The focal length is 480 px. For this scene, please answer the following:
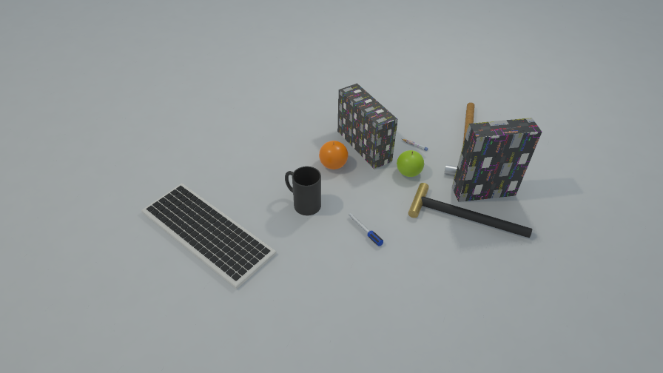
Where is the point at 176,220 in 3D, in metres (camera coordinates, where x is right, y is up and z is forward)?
(-0.391, -0.085, 1.218)

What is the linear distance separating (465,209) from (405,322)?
1.184 feet

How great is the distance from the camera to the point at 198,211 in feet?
4.07

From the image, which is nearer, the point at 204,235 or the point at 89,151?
the point at 204,235

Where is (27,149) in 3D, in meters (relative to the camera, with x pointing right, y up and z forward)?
(-0.899, 0.110, 1.425)

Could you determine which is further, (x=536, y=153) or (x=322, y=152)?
(x=536, y=153)

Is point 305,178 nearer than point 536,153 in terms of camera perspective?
Yes

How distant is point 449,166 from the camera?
135.4cm

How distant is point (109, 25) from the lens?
195.5cm

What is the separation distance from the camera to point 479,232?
122.1 cm

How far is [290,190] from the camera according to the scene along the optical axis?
50.38 inches

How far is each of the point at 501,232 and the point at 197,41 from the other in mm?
1334

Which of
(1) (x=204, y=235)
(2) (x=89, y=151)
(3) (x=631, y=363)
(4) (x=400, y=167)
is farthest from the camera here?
(2) (x=89, y=151)

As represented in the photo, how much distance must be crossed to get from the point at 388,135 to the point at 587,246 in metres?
0.57

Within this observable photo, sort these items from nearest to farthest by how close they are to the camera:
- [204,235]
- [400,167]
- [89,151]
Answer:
[204,235], [400,167], [89,151]

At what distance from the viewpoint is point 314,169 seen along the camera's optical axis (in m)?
1.22

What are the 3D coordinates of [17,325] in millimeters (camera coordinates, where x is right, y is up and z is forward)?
(-671, -296, 1031)

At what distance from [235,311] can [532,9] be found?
1.83m

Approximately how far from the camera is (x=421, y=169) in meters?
1.33

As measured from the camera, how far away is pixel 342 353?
3.262 ft

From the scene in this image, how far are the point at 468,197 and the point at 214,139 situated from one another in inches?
29.94

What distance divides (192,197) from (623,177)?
1198 millimetres

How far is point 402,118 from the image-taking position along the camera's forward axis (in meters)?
1.55
